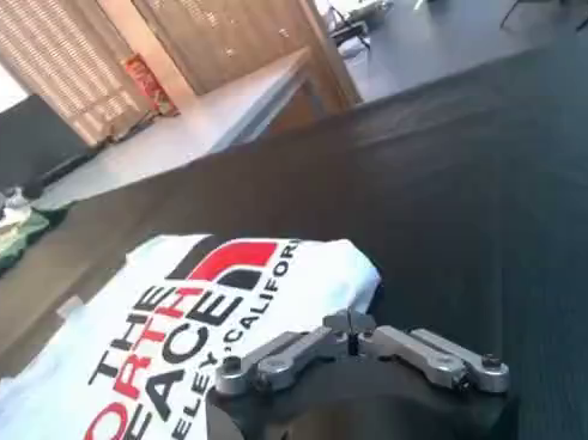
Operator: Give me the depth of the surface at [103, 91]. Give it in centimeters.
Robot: 170.8 cm.
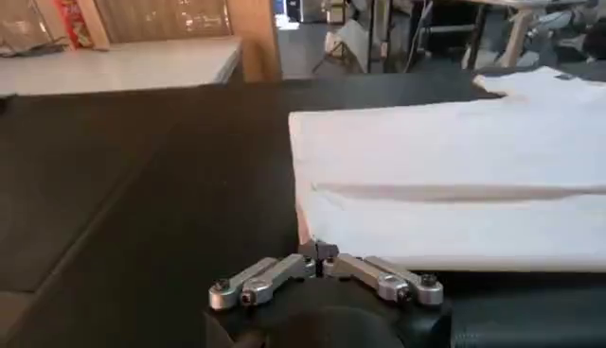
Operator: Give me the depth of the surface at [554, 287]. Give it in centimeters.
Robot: 23.9 cm.
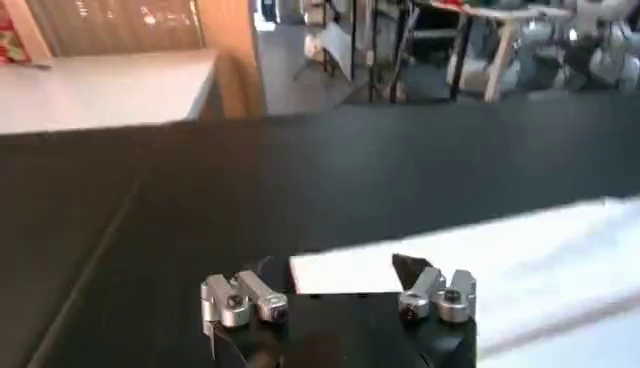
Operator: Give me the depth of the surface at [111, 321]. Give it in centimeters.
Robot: 27.9 cm.
